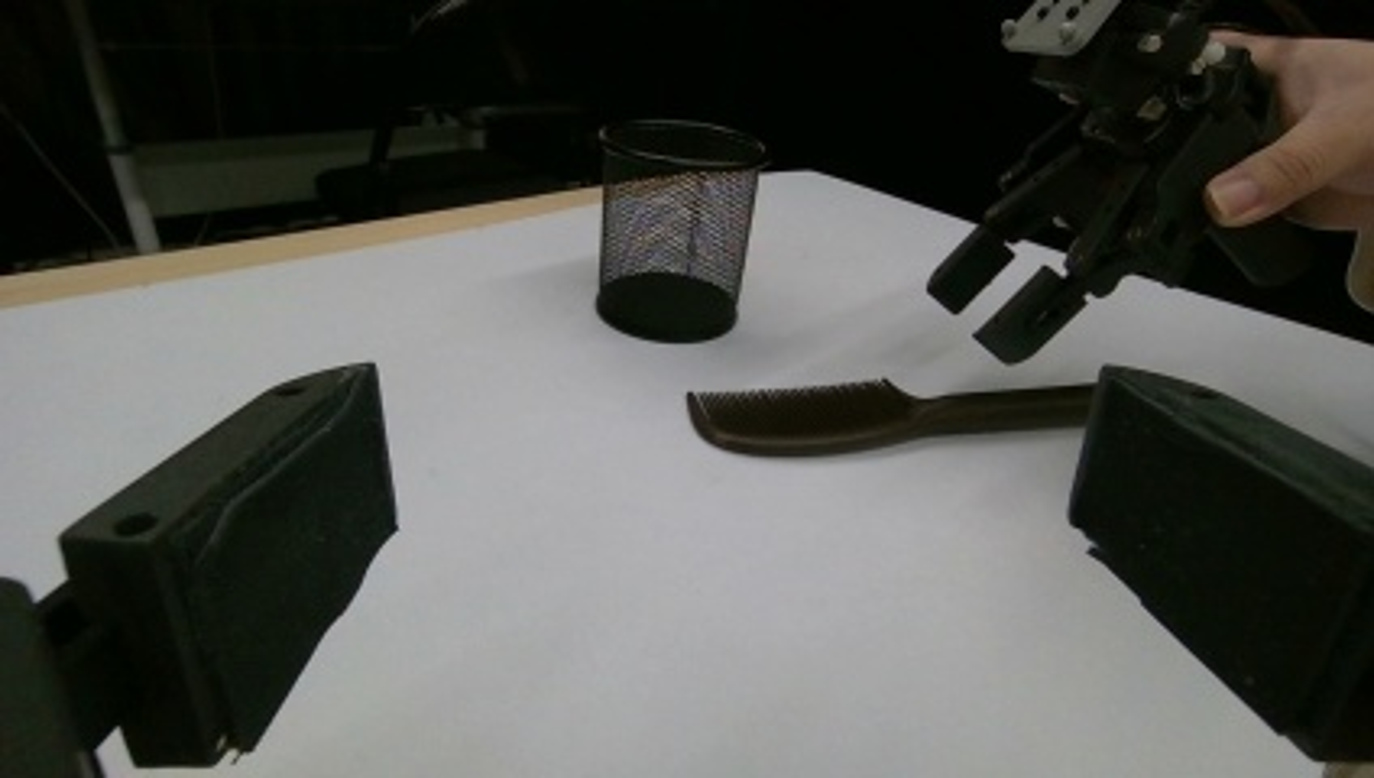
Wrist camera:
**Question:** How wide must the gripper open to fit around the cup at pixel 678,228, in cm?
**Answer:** 7.8 cm.

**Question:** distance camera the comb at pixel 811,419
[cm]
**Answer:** 32.3 cm.

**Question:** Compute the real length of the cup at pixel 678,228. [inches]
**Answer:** 5.0 in.

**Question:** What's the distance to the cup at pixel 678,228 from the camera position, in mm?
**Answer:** 350 mm.

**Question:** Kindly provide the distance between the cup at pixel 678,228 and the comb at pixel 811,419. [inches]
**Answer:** 4.5 in.

